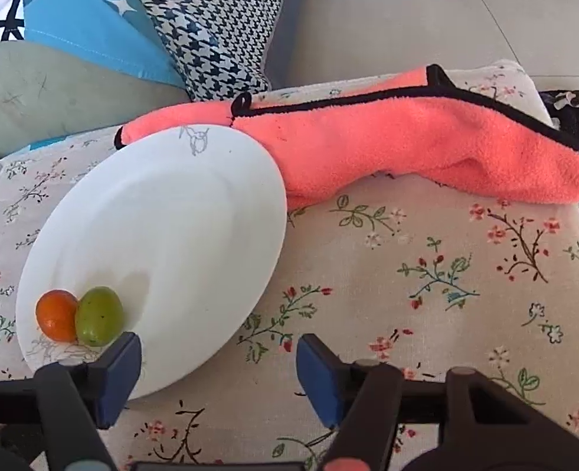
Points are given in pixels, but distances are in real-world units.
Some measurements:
est. distance point (179,129) to point (465,140):
21 cm.
point (465,140) vs point (5,52) nearer camera:
Point (465,140).
farther from viewpoint point (179,129) vs point (428,444):
Point (179,129).
point (463,329) observed depth:
20 cm.
camera-to-point (311,315) distance:
23 cm.
point (171,385) depth value:
22 cm.
